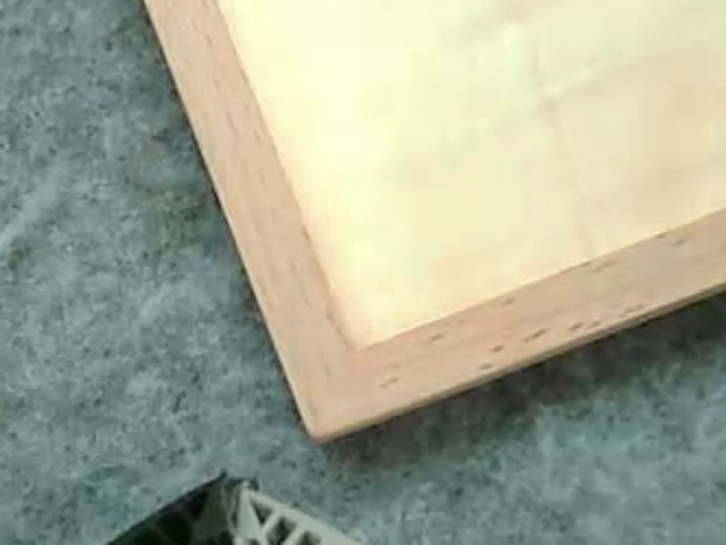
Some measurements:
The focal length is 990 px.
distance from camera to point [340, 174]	0.144 m.
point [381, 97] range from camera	0.147 m.
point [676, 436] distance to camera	0.133 m.
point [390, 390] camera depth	0.131 m.
